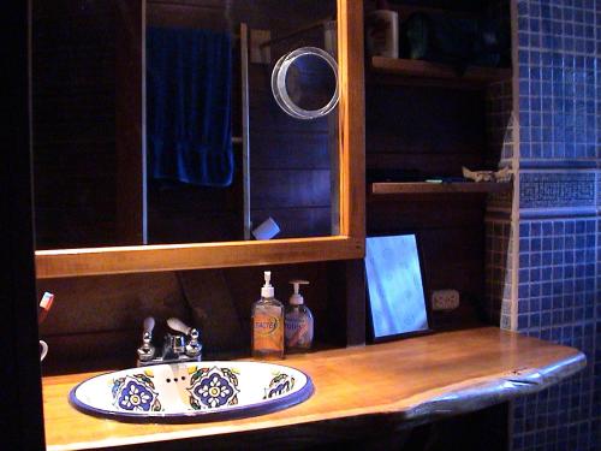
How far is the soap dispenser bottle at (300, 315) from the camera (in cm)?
160.4
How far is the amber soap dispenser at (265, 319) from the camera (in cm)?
155.2
